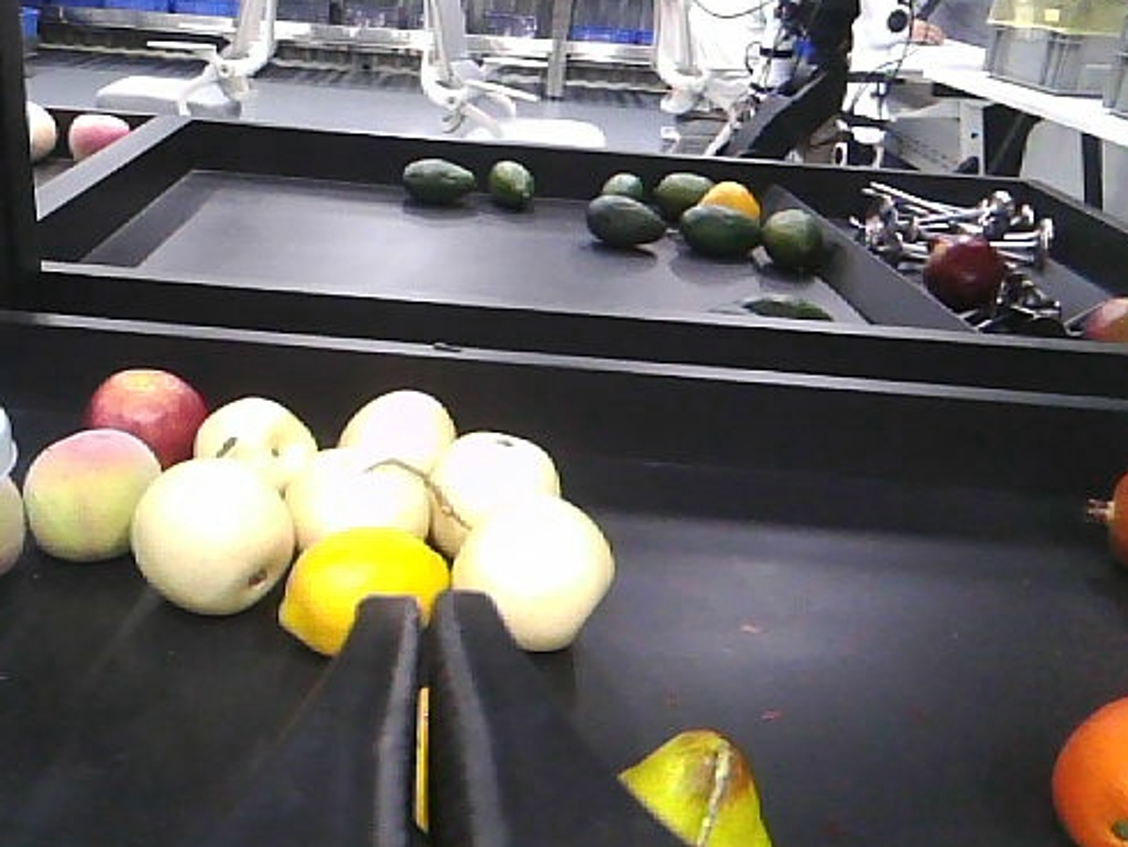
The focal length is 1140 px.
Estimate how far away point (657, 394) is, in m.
0.815
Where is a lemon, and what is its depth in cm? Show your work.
Position in the image: (360, 562)
Edges: (278, 617), (433, 551)
Apparent span = √((433 - 278)² + (617 - 551)²) = 168 px
Actual span ≈ 8.6 cm
Distance = focal length × actual span / apparent span = 1140 × 8.6 / 168 = 58.4 cm
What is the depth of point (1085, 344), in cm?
89.9
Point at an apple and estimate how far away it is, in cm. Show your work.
Position in the image: (210, 523)
Edges: (157, 479), (268, 590)
Apparent span = √((268 - 157)² + (590 - 479)²) = 157 px
Actual span ≈ 8.4 cm
Distance = focal length × actual span / apparent span = 1140 × 8.4 / 157 = 61.0 cm
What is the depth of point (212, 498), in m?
0.599
